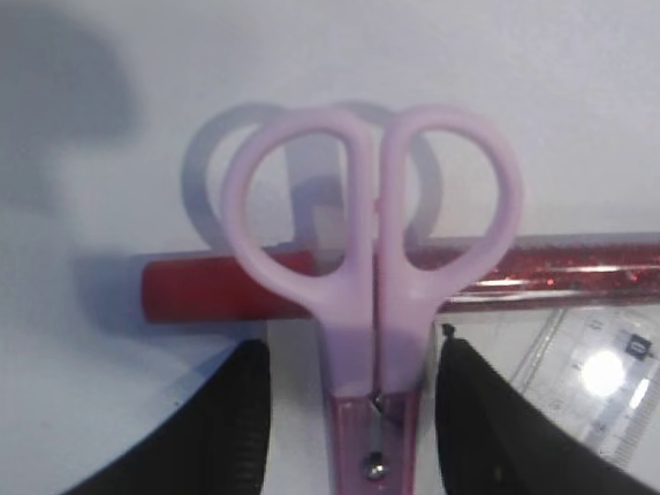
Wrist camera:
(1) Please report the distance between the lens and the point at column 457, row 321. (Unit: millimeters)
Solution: 128mm
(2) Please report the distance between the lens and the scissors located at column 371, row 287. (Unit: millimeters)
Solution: 102mm
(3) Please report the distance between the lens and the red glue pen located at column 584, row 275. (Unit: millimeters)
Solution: 116mm
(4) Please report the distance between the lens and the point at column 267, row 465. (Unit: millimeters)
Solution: 127mm
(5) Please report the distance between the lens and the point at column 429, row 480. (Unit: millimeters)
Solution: 131mm
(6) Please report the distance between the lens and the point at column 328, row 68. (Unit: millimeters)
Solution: 115mm
